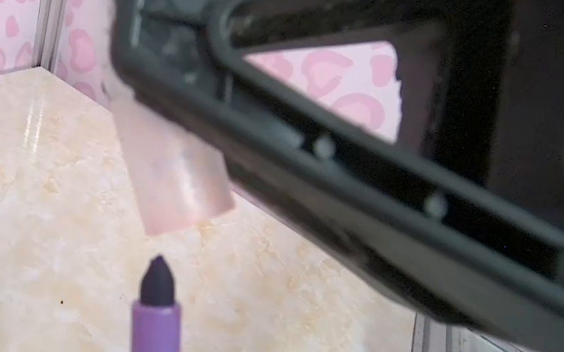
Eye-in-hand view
Camera-to-spot at <32, 323> range? Answer in a sentence.
The spot at <32, 323> lies at roughly 35.4 cm from the camera.

Please report the distance between the lens and the spot at <80, 274>. Tell me briefly.
The depth of the spot at <80, 274> is 42.6 cm.

How far is the spot at <69, 44> from me, looking through this camera? Answer in a sentence.
The camera sees the spot at <69, 44> at a depth of 77.9 cm.

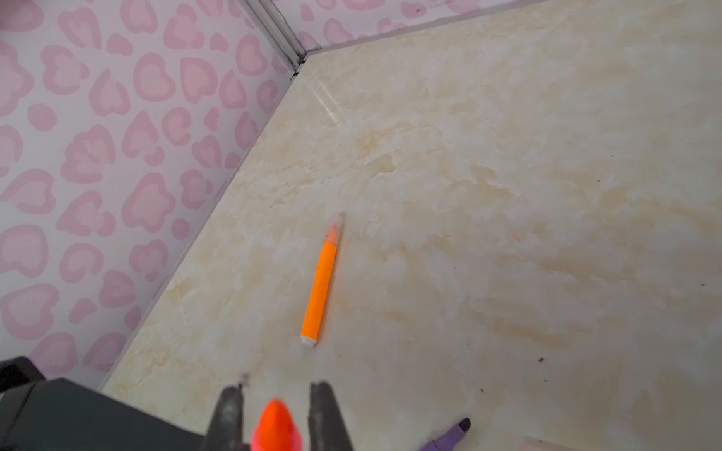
Camera-to-spot at <78, 421> range? Answer in a sentence.
The spot at <78, 421> lies at roughly 10.4 cm from the camera.

Please report the distance between the lens and the spot at <115, 33>. Tell me briefly.
The depth of the spot at <115, 33> is 54.1 cm.

How far is the spot at <0, 93> from me, looking through this camera? Answer in a sentence.
The camera sees the spot at <0, 93> at a depth of 44.5 cm.

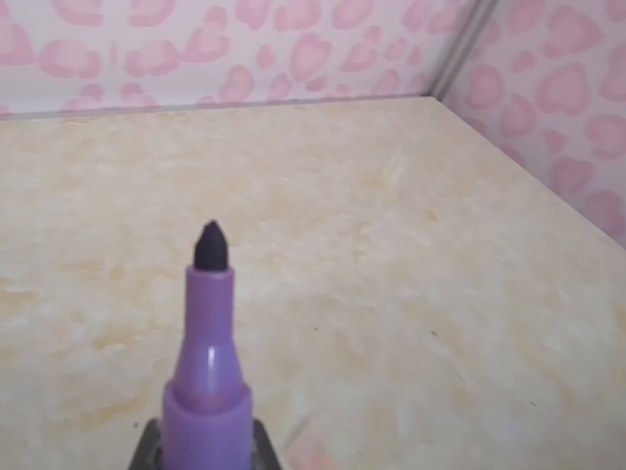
Camera-to-spot at <559, 83> range? Answer in a sentence.
The spot at <559, 83> lies at roughly 76.2 cm from the camera.

Please report the distance between the lens and the spot at <453, 113>. Tell me briefly.
The depth of the spot at <453, 113> is 83.2 cm.

How far is the spot at <168, 427> from me, looking through this camera? Answer in a sentence.
The camera sees the spot at <168, 427> at a depth of 6.9 cm.

